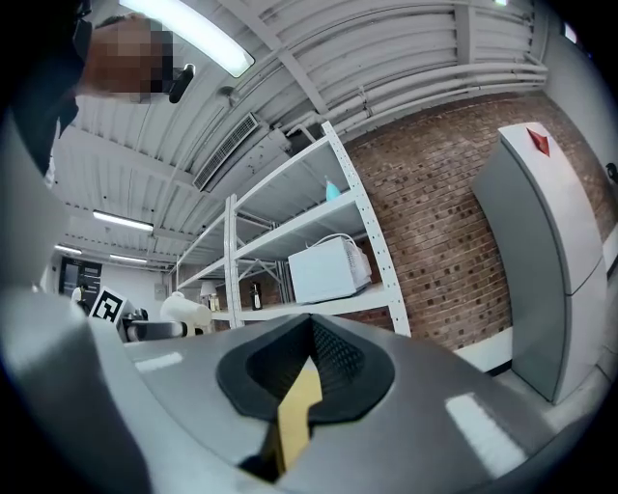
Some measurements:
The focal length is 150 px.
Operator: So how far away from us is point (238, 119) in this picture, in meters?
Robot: 1.172 meters
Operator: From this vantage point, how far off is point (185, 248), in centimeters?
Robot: 358.4 centimeters
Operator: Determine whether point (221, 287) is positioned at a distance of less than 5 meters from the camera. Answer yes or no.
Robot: Yes
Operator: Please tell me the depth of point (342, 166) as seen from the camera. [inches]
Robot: 24.5 inches
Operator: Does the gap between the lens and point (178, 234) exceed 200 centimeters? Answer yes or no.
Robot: Yes
